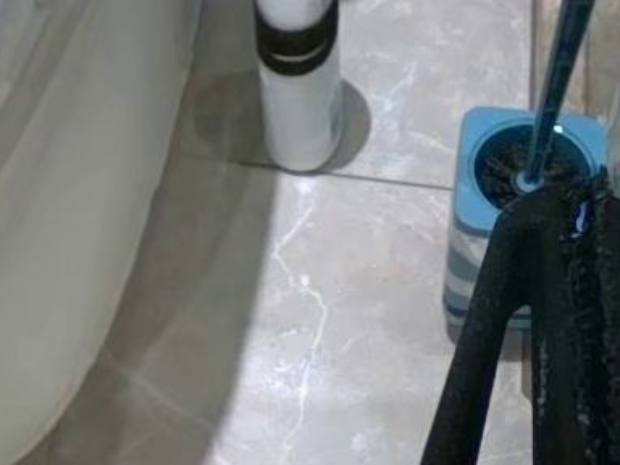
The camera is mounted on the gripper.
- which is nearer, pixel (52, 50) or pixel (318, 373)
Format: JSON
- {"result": "pixel (52, 50)"}
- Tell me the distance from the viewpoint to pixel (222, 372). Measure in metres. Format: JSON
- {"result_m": 0.795}
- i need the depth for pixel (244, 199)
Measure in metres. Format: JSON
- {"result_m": 0.869}
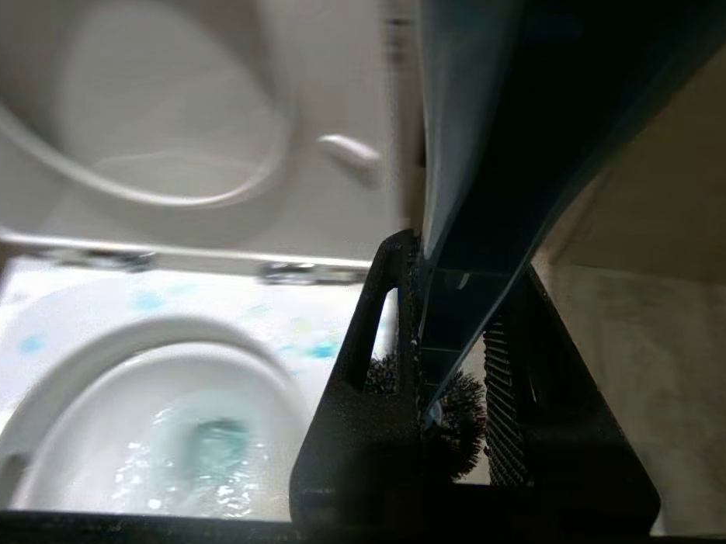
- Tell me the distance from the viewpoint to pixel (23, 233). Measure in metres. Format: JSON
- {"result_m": 0.540}
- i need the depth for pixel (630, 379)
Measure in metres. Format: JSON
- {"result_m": 0.883}
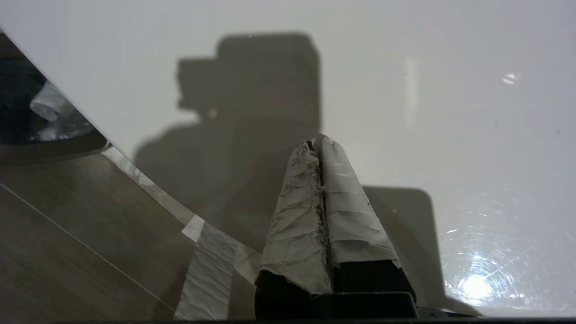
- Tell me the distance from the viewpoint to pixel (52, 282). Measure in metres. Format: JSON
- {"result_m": 0.420}
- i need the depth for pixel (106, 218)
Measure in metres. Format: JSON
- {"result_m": 0.591}
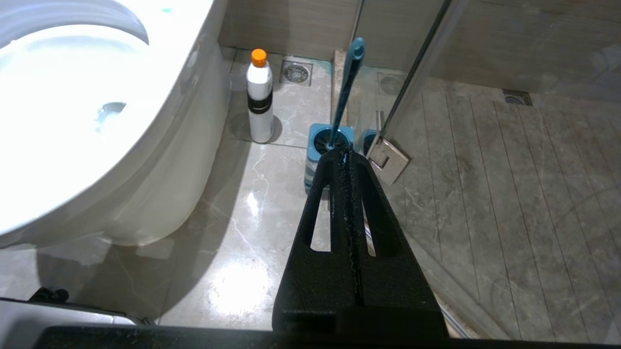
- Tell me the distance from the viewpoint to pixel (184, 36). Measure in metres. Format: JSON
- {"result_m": 0.480}
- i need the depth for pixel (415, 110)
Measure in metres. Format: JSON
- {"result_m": 0.452}
